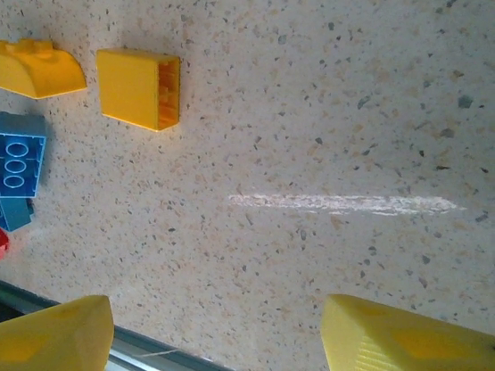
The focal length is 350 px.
Query: Would it be incorrect to say the yellow lego near (139,80) sits farther from the lens than the blue brick near (18,136)?
A: yes
B: no
Result: A
Query: Suppose the blue brick near (18,136) gets carried past the yellow lego near (139,80) to its far side. Would it go right or left across the image?
A: right
B: left
Result: A
Query: Pulled directly away from the camera, would the blue brick near (18,136) lead the way ahead of the yellow lego near (139,80)?
A: no
B: yes
Result: B
Query: Suppose the yellow lego near (139,80) leans over sideways onto the blue brick near (18,136). Which side of the yellow lego near (139,80) should be propped, right or left, camera's view?
A: left
B: right
Result: A
